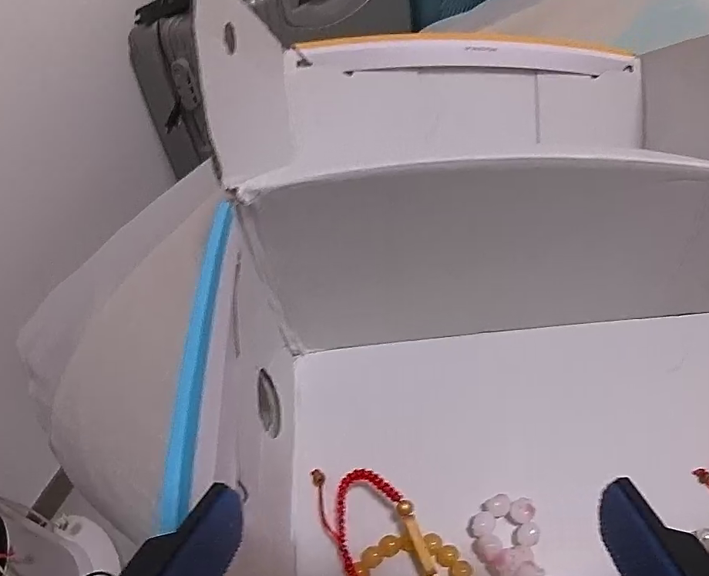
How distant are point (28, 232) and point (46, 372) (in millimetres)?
433

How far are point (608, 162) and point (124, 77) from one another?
775mm

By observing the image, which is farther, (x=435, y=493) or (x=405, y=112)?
(x=405, y=112)

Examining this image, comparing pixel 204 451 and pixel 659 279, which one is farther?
pixel 659 279

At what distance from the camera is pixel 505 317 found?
0.268m

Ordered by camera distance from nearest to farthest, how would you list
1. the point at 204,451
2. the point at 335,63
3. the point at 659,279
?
the point at 204,451, the point at 659,279, the point at 335,63

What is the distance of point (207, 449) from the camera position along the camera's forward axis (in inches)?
5.31

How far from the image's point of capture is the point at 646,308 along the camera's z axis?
0.264 meters

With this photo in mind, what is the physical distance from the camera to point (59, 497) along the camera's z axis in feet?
2.652

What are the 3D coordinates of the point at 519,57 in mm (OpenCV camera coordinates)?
(142, -219, 384)

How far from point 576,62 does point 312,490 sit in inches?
16.72

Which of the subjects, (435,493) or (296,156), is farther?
(296,156)

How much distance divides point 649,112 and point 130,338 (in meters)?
0.498

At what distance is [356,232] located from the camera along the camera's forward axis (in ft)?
0.729

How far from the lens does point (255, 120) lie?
10.82 inches

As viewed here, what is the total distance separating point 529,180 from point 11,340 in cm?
83.3

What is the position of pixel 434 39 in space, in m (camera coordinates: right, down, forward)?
(0.063, -0.228, 0.385)

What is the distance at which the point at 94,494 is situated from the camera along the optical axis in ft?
0.931

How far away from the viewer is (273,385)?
0.778ft

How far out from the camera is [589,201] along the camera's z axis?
210 millimetres

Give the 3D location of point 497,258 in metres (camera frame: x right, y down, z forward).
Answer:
(0.073, -0.016, 0.236)

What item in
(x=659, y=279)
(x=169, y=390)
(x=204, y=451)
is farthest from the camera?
(x=169, y=390)

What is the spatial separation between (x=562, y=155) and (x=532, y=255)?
60 millimetres
